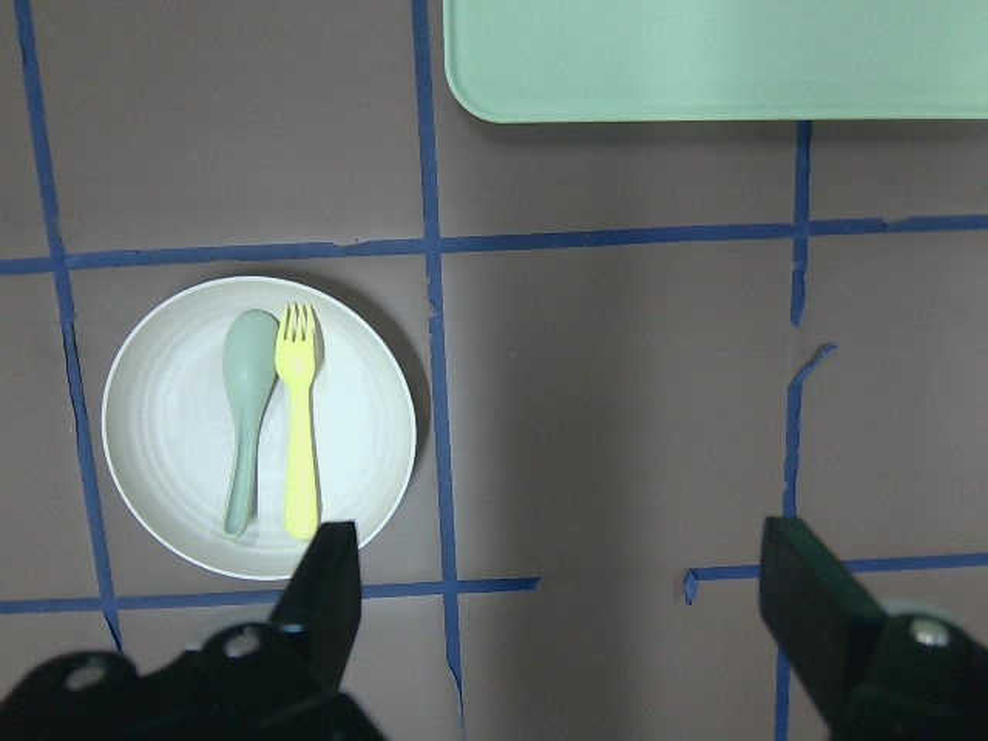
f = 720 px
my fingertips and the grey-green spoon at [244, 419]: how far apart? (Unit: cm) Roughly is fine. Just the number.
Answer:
37
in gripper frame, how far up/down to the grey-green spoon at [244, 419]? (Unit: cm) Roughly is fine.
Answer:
down 6
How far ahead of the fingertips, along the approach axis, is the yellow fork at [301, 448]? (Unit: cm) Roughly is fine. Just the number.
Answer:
31
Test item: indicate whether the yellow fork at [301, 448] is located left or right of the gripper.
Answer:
left
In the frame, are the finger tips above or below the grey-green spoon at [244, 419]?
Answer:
below
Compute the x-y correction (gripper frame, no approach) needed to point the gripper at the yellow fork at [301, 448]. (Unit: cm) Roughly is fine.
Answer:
left 15; down 8
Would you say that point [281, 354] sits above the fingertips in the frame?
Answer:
yes
